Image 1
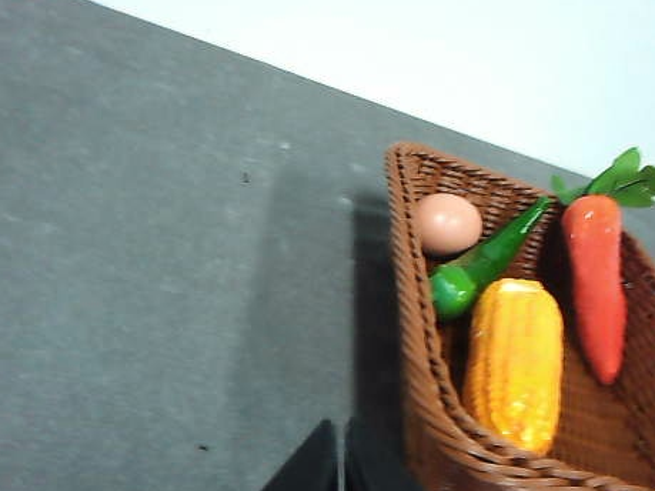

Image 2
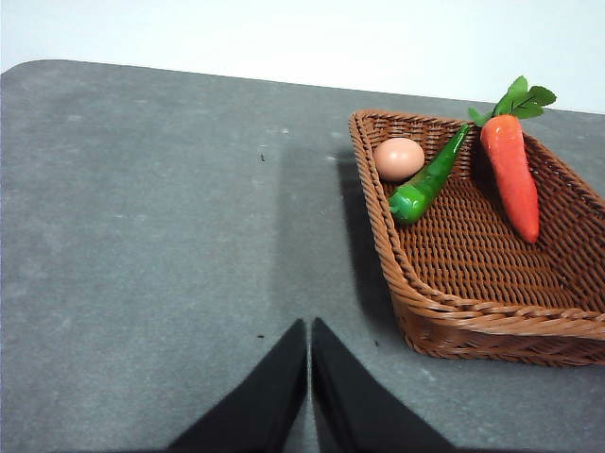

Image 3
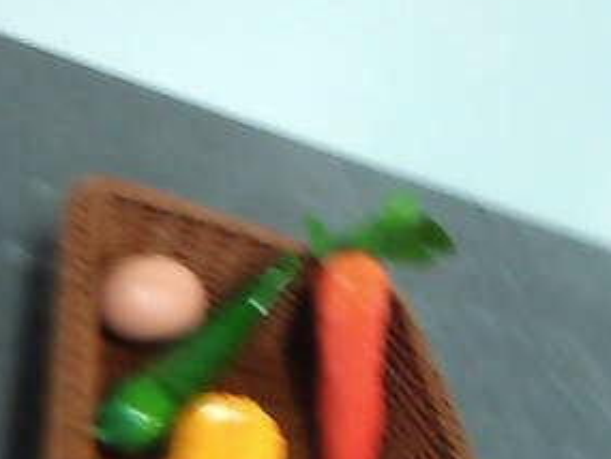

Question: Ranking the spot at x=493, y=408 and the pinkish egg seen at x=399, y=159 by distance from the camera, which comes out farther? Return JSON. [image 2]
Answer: {"result": "pinkish egg seen at x=399, y=159"}

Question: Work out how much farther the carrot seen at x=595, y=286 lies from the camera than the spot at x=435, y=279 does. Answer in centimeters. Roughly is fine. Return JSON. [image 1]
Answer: {"result_cm": 6}

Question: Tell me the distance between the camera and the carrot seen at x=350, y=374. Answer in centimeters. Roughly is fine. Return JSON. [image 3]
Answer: {"result_cm": 48}

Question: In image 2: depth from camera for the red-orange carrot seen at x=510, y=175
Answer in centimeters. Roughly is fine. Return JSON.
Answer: {"result_cm": 40}

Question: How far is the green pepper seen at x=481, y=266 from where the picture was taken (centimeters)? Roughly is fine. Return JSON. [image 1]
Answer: {"result_cm": 40}

